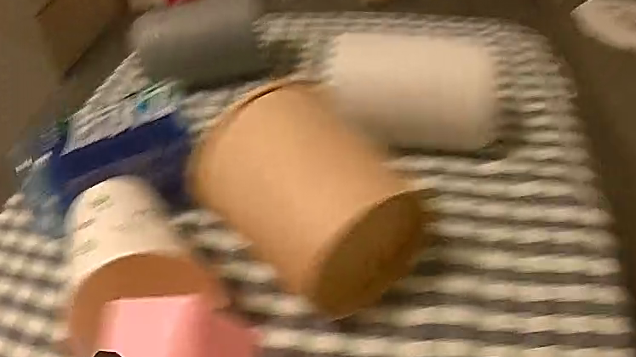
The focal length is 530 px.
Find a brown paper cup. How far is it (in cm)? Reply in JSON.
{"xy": [321, 205], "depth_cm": 20.6}
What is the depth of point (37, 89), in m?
1.482
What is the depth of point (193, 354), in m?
0.179
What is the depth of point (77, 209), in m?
0.249
